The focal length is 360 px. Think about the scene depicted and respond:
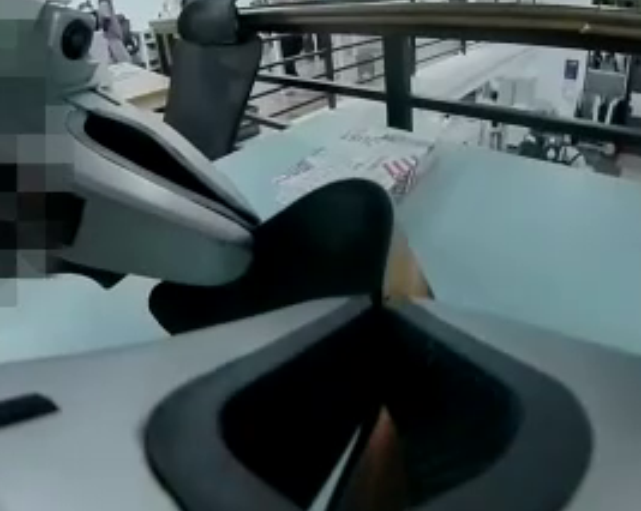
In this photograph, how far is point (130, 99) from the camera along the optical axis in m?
1.247

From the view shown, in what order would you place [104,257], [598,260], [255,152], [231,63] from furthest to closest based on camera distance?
1. [231,63]
2. [255,152]
3. [598,260]
4. [104,257]

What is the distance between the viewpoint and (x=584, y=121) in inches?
21.43

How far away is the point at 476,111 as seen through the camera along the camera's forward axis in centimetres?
68.6

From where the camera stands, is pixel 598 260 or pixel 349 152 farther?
pixel 349 152

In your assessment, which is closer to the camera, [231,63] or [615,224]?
[615,224]

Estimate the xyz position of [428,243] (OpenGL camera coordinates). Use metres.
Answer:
(0.128, 0.010, -0.429)

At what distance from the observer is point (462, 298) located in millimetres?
360

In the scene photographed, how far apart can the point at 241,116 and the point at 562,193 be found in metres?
0.865

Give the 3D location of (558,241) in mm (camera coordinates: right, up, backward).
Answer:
(282, 1, -388)

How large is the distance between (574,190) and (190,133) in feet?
3.555

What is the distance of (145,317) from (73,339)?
8.4 cm

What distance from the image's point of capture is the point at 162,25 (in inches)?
58.68

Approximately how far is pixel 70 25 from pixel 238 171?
0.523 m

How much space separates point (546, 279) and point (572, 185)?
0.215 m

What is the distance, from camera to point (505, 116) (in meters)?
0.647

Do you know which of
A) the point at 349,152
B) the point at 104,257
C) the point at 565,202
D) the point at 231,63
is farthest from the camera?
the point at 231,63

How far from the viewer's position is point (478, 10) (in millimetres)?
527

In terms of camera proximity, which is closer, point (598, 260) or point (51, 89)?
point (51, 89)

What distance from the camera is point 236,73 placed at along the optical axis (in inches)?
37.54

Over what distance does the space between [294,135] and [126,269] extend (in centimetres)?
66.1

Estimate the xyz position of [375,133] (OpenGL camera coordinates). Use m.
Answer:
(0.097, 0.215, -0.616)

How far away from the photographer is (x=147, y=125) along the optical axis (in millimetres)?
151
